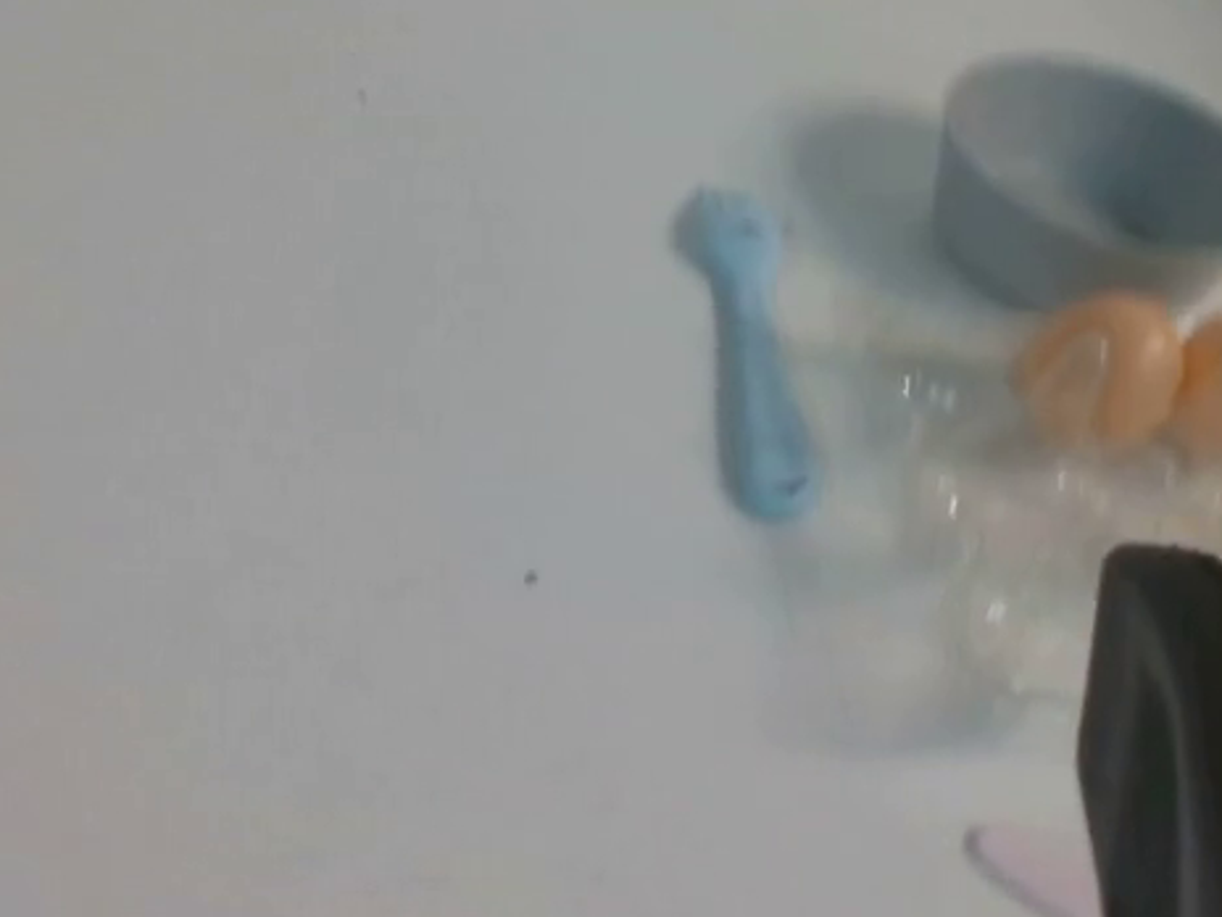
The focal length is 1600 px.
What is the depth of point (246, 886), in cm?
34.5
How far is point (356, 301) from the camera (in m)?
0.492
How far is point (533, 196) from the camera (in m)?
0.552
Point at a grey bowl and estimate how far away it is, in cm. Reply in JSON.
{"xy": [1089, 180], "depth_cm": 62.8}
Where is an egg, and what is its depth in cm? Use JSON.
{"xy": [1094, 378], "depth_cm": 46.9}
